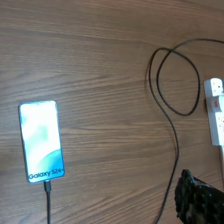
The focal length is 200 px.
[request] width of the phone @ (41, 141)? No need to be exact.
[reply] 3 in.
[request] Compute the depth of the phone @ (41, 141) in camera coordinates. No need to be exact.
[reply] 16 in.
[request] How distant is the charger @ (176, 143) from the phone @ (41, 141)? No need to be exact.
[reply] 15 in.
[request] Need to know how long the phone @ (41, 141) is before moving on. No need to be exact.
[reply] 6 in.
